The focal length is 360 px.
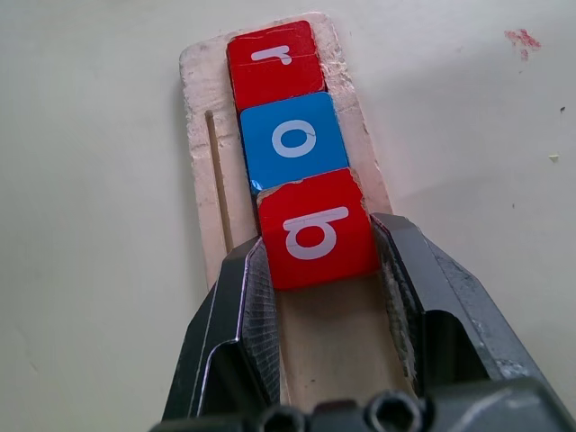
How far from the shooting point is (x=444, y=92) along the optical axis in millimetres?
125

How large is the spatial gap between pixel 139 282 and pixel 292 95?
0.079 m

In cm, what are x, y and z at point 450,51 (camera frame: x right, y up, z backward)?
(6.2, 6.1, -13.0)

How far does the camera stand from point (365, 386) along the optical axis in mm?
98

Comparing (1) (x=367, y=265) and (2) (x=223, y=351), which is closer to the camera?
(2) (x=223, y=351)

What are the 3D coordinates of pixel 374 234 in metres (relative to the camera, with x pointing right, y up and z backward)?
(0.024, -0.005, -0.092)

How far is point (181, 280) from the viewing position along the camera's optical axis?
0.115 m

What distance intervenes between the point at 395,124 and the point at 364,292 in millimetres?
59

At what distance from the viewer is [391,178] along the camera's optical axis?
0.117m

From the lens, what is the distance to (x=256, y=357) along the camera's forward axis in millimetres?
68

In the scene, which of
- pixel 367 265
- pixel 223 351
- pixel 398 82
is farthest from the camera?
pixel 398 82

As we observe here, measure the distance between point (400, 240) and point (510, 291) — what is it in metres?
0.052

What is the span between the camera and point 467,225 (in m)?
0.111

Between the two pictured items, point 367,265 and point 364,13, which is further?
point 364,13

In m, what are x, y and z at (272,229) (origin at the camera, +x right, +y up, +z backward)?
(-0.003, -0.004, -0.097)

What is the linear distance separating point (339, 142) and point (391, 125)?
2.4 cm

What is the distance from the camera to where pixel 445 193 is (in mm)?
114

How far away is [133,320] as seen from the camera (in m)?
0.111

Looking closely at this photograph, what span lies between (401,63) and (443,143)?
35mm

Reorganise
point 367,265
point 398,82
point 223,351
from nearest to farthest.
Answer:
point 223,351 → point 367,265 → point 398,82

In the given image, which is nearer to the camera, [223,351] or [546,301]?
[223,351]

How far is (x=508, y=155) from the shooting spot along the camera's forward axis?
0.384 ft
